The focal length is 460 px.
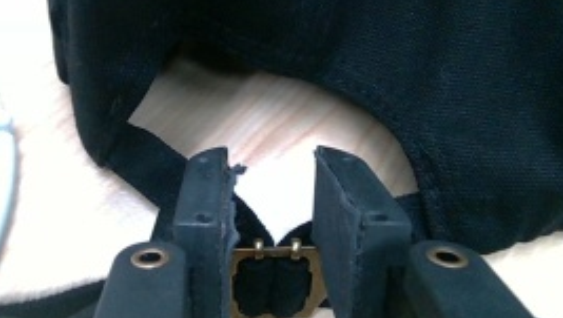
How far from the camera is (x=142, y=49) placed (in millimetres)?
102

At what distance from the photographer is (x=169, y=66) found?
144 millimetres

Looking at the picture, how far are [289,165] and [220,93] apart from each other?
0.032 meters

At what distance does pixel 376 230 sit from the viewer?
0.070 m

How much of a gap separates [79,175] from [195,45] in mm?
56

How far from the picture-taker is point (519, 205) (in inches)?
5.04

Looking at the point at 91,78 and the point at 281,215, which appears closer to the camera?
the point at 91,78

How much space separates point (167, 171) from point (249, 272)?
0.038m

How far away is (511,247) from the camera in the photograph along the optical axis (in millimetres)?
130

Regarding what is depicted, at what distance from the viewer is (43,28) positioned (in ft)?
0.478

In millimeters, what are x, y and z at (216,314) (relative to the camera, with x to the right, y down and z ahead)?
(-10, 24, 70)

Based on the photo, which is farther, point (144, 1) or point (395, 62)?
point (395, 62)

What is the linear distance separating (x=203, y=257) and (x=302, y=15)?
0.085m

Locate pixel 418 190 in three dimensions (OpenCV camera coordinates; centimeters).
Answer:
(3.7, 0.9, 13.1)

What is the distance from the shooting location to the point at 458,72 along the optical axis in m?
0.134

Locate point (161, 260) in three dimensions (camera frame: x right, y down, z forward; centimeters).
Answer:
(-1.7, 1.4, 6.3)

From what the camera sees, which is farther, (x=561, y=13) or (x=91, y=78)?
(x=561, y=13)

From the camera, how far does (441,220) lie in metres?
0.125

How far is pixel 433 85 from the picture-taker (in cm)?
13.5

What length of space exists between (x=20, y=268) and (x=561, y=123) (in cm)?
15.1
